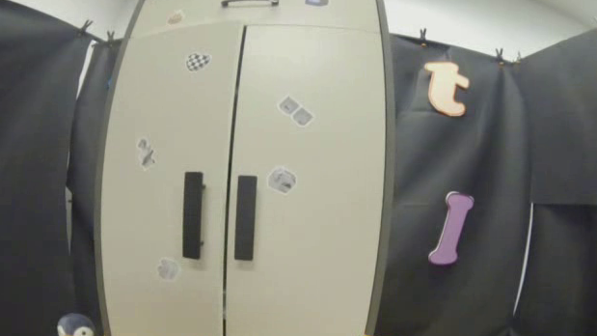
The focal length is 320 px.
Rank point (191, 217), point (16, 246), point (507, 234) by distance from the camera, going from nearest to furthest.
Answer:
point (191, 217)
point (16, 246)
point (507, 234)

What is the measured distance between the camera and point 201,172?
442 mm

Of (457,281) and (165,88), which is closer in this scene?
(165,88)

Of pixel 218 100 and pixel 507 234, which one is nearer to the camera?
pixel 218 100

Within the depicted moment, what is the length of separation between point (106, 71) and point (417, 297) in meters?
1.61

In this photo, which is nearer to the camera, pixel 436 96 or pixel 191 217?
pixel 191 217

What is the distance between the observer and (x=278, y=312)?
1.398ft

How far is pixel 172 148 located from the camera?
448mm

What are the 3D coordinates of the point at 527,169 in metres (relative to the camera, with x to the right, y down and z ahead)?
(0.915, -0.048, 0.993)

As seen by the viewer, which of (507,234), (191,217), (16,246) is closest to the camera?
(191,217)

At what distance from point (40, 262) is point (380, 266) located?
3.563ft

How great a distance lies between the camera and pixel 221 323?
40.6 cm

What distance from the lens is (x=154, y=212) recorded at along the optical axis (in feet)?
1.41

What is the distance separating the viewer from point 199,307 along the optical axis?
1.339ft

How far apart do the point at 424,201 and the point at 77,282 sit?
1361 millimetres

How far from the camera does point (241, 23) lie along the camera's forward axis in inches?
19.93

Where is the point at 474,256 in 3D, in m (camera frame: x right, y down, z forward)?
(0.670, 0.339, 0.983)

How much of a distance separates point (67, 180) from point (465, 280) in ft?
5.25

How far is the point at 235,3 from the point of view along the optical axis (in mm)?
543

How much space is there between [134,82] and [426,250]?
40.88 inches

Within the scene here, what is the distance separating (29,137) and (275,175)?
97.5cm

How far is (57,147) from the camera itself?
0.90m

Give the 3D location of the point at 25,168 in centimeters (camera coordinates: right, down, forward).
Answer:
(-92.8, -5.9, 75.8)
